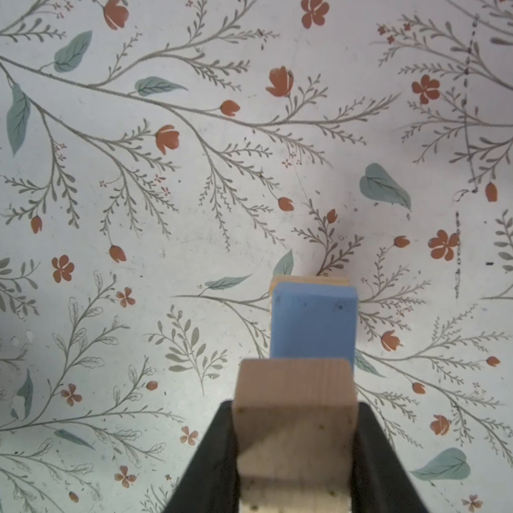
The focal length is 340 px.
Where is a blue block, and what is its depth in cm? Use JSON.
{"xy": [312, 323], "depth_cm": 10.9}
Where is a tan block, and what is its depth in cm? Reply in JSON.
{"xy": [295, 406], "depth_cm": 8.2}
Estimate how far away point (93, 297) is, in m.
0.215
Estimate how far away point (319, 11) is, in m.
0.186
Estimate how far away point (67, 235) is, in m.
0.213
